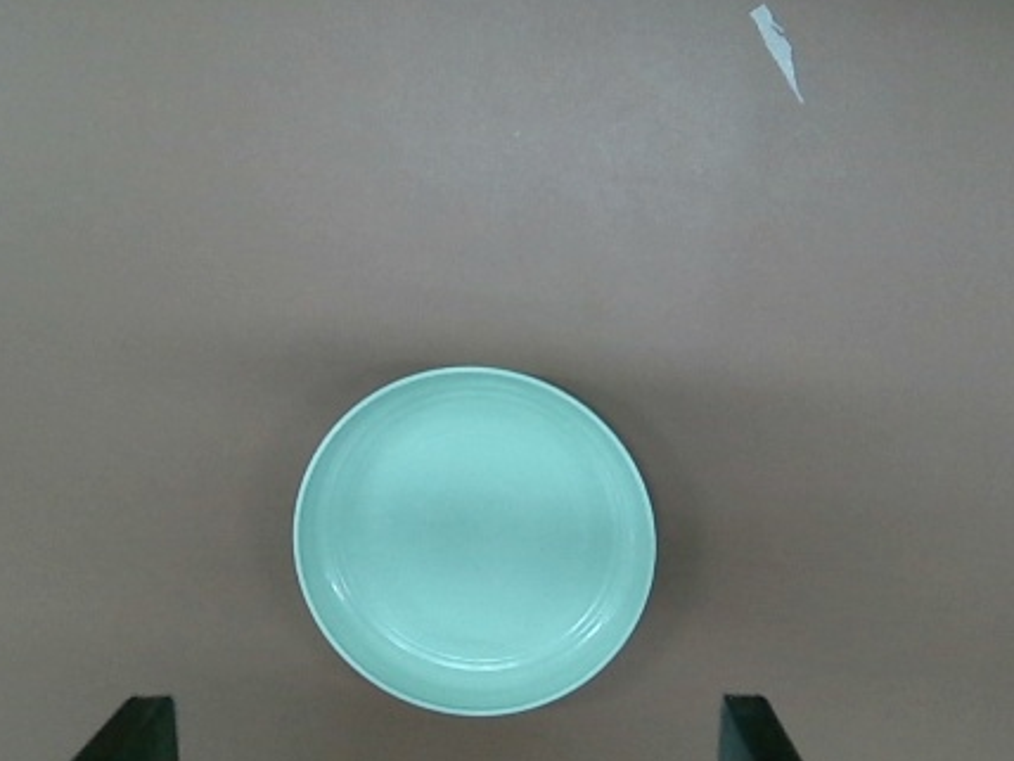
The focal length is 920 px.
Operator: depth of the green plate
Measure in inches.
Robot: 20.4
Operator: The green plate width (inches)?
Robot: 7.7
